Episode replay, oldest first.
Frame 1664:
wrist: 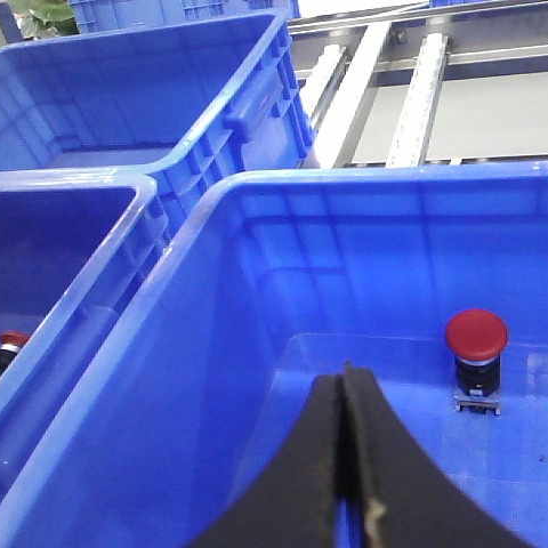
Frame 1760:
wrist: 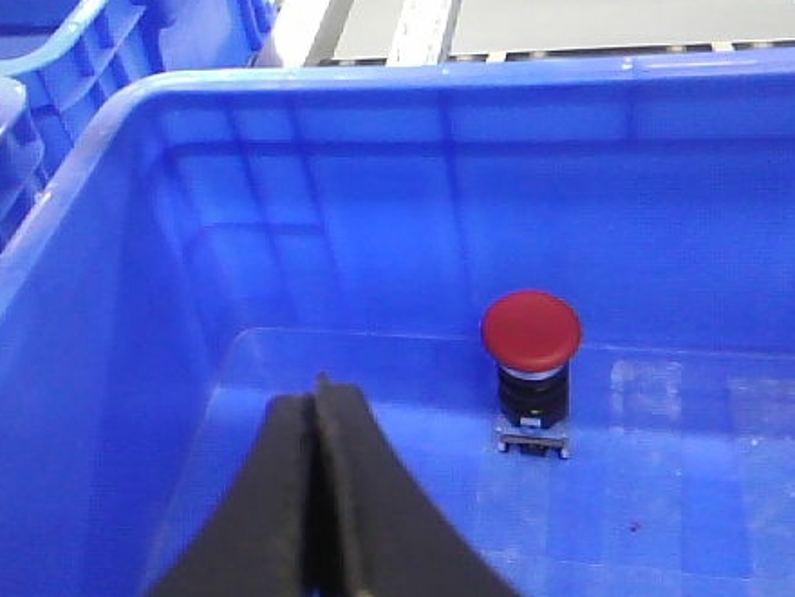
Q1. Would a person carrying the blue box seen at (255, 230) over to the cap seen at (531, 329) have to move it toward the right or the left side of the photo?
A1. right

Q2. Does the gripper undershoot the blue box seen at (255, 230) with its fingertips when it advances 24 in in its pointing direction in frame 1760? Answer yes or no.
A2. no

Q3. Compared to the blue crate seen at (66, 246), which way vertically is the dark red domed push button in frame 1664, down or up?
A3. down

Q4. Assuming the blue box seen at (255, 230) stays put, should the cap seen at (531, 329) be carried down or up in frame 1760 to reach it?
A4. up

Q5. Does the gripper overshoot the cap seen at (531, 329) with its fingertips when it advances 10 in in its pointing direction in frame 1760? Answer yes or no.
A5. yes

